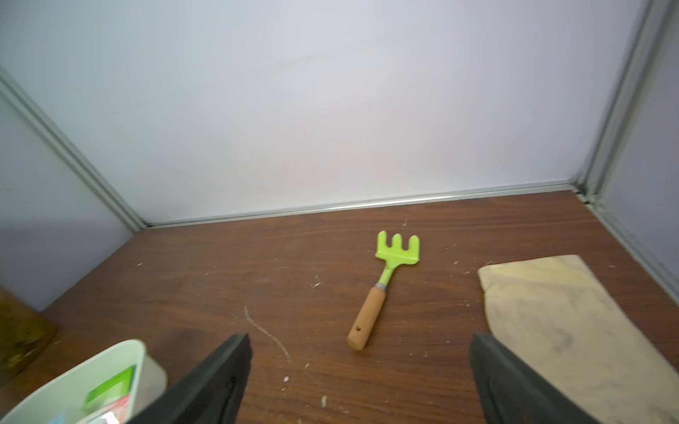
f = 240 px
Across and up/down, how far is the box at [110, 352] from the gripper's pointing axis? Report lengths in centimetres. Aligning the claw with the box at [110, 352] in gripper coordinates takes 34.4 cm to the left and 23.2 cm down.
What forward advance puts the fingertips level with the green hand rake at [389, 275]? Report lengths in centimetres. About 23.2 cm, forward only.
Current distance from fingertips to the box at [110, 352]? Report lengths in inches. Approximately 17.4 in.
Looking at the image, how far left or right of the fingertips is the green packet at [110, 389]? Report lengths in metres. 0.321 m to the left or so.
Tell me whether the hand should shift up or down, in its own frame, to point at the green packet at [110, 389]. In the end effector's frame, pointing straight at the green packet at [110, 389] requires the gripper to move down.
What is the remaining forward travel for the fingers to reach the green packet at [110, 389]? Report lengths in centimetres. Roughly 12.2 cm.
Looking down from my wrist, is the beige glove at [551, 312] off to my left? no
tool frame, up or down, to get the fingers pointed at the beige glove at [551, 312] For pointing at the beige glove at [551, 312], the required vertical shift in the gripper's frame is down.
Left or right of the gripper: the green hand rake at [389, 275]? Right!
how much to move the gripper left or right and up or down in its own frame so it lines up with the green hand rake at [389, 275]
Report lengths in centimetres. It's 6.2 cm to the right and 16.0 cm down in the gripper's frame.
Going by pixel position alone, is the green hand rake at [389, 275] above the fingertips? Yes.
